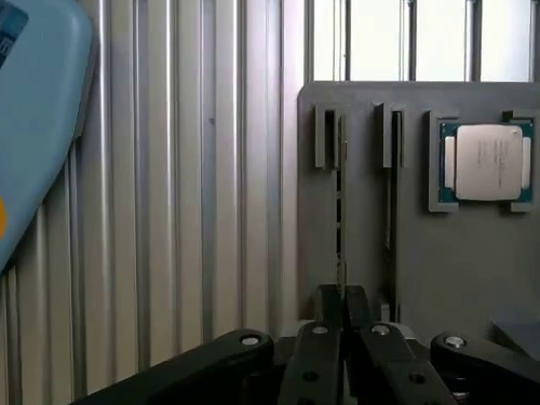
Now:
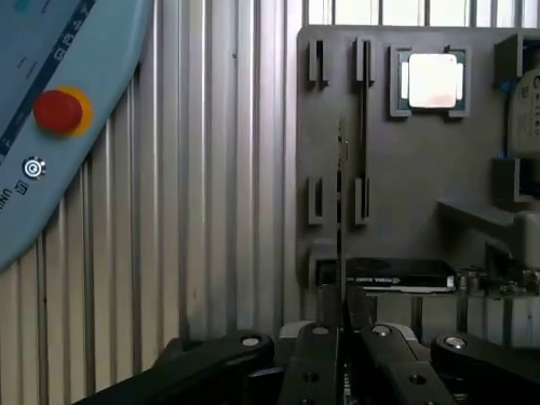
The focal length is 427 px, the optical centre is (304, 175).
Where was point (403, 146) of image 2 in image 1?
[445, 248]
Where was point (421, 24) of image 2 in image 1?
[468, 76]
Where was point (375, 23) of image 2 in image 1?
[405, 75]
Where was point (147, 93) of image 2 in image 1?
[92, 175]
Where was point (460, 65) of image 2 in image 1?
[527, 140]
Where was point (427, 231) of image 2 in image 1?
hidden
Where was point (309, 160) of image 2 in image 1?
[315, 267]
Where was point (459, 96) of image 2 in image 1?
[525, 183]
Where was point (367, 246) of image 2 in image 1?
hidden
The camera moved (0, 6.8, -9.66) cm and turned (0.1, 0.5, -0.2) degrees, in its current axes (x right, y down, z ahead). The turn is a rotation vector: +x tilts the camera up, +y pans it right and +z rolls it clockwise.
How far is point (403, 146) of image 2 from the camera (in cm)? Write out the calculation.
In image 1: (445, 248)
Lens distortion: small
Corrected for the turn = (445, 248) rotated by (-0.1, -0.5, 0.2) degrees = (441, 249)
Shift in y = 249 - 146 = 103 px
Pixels from centre = 249 - 175 = 74 px
Depth = (focal length · move down - pixels from centre · move ahead) / shift = (427 · 6.8 - 74 · (-9.66)) / 103 = (2903.6 - (-714.84)) / 103 = 3618.44 / 103 = 35.1 cm
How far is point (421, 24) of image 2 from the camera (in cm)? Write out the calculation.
In image 1: (468, 76)
Lens distortion: small
Corrected for the turn = (468, 76) rotated by (-0.1, -0.5, 0.2) degrees = (464, 78)
Shift in y = 78 - 24 = 54 px
Pixels from centre = 78 - 175 = -97 px
Depth = (focal length · move down - pixels from centre · move ahead) / shift = (427 · 6.8 - (-97) · (-9.66)) / 54 = (2903.6 - 937.02) / 54 = 1966.58 / 54 = 36.4 cm
